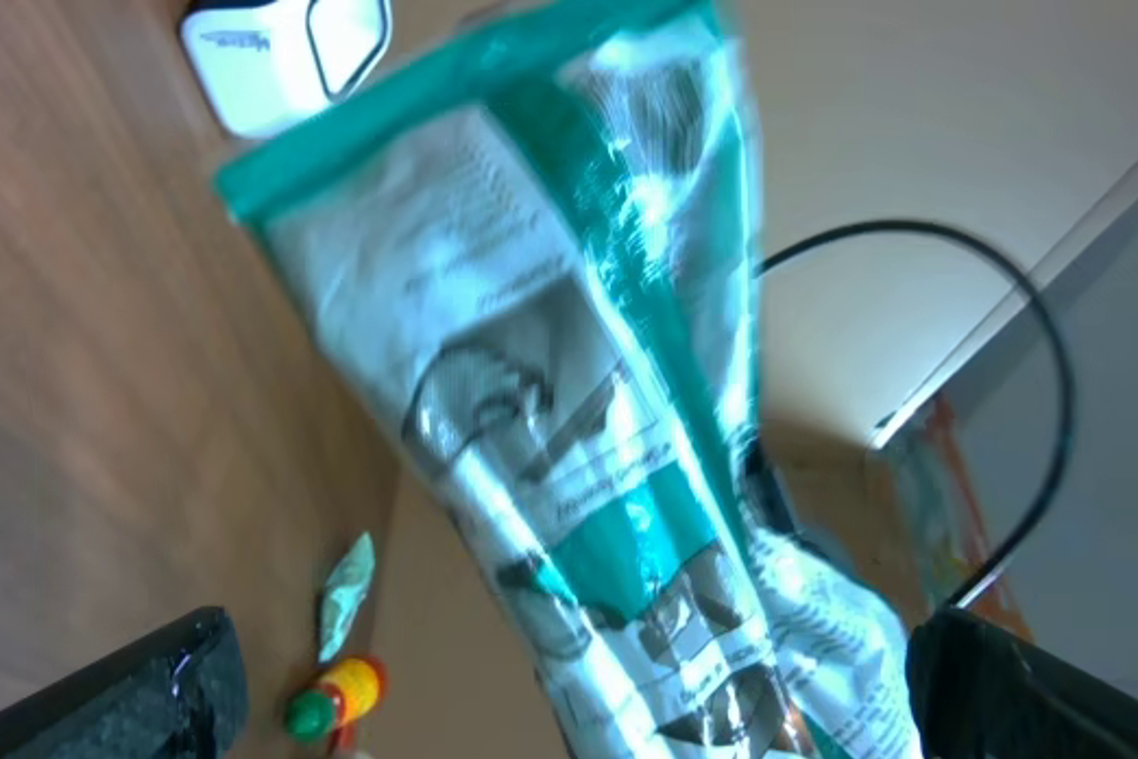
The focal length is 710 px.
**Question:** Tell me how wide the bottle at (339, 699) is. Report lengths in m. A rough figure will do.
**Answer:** 0.05

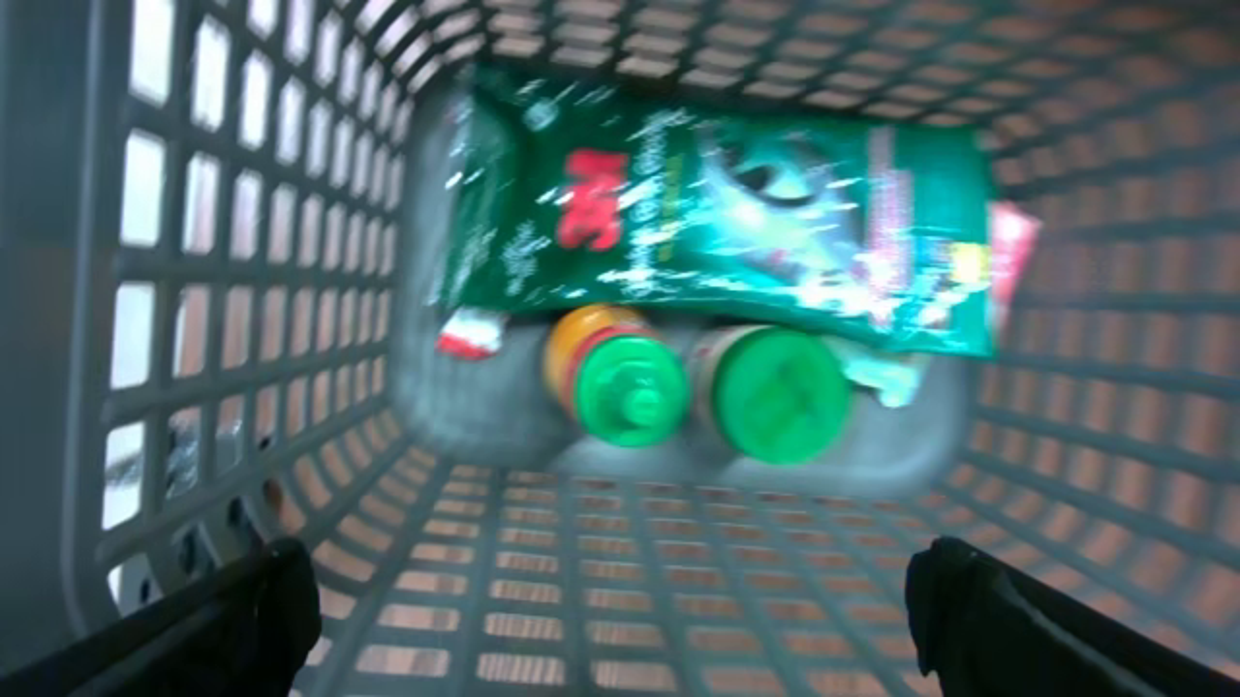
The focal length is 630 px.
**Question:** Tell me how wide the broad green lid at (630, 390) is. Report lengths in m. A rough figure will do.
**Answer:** 0.05

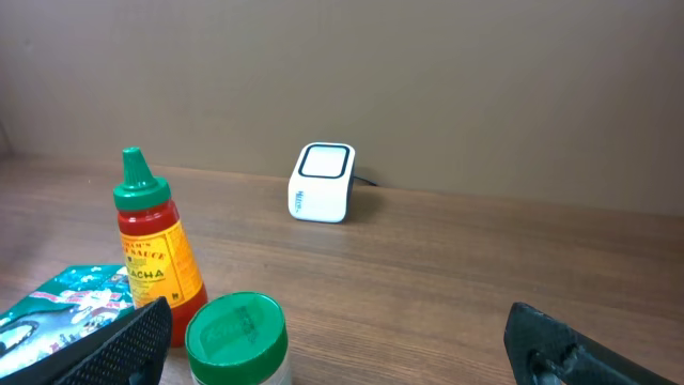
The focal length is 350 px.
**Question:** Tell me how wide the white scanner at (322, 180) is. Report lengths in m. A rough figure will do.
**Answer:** 0.09

